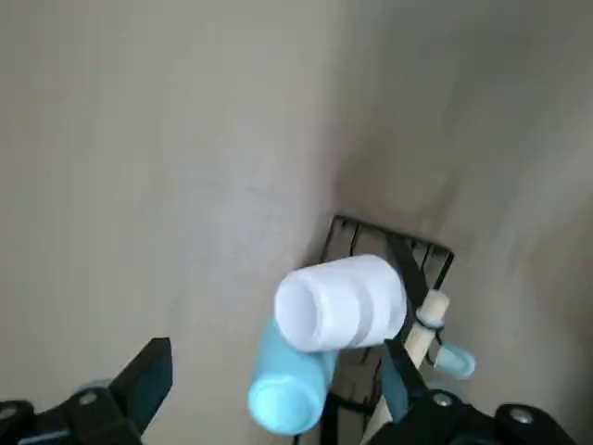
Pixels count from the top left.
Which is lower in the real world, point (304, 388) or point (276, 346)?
Point (276, 346)
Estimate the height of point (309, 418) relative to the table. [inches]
6.4 in
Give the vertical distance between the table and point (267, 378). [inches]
6.2 in
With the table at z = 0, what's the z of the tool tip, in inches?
9.3 in
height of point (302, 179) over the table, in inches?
0.0 in
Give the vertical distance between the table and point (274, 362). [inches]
5.7 in
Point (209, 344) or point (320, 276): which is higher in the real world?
Point (320, 276)
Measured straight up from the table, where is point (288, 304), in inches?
5.7 in
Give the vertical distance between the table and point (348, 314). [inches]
5.7 in
